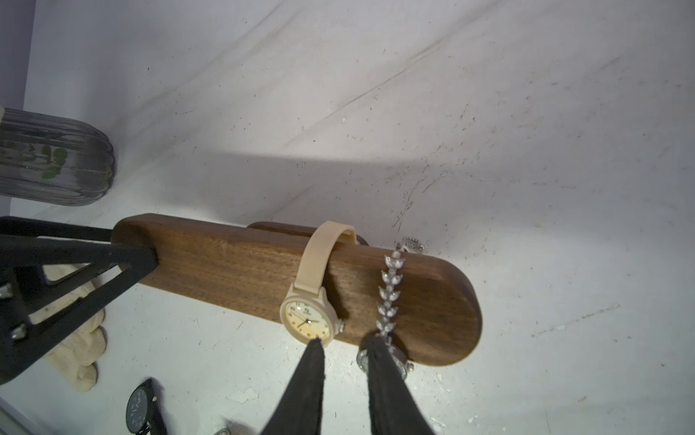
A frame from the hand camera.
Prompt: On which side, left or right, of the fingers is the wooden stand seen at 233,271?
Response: left

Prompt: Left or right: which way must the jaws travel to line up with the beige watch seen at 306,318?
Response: left

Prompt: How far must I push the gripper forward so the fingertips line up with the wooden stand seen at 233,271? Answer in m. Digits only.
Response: 0.057

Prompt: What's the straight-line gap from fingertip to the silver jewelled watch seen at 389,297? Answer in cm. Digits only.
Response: 3.2

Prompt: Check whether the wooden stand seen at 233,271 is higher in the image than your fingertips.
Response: yes

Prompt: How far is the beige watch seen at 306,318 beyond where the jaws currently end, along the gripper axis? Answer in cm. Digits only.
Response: 2.8

